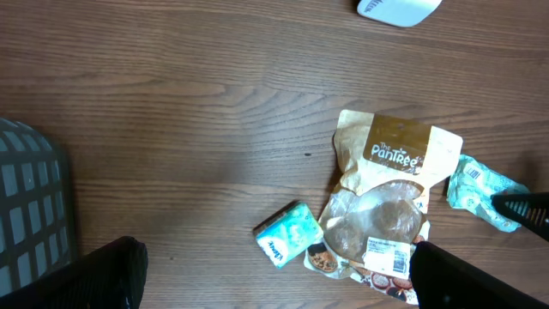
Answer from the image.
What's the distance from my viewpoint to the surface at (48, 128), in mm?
316 mm

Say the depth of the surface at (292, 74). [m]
0.362 m

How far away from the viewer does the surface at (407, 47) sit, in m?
0.389 m

